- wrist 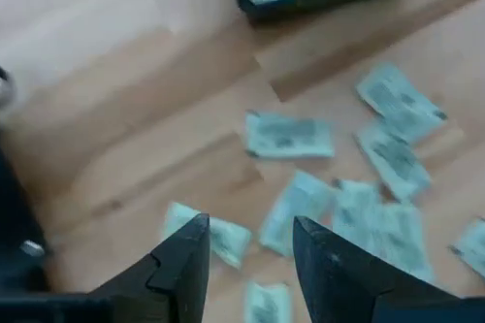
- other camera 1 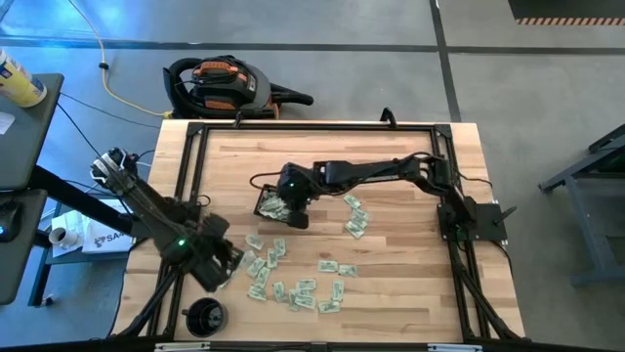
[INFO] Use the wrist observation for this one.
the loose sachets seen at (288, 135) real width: 3cm
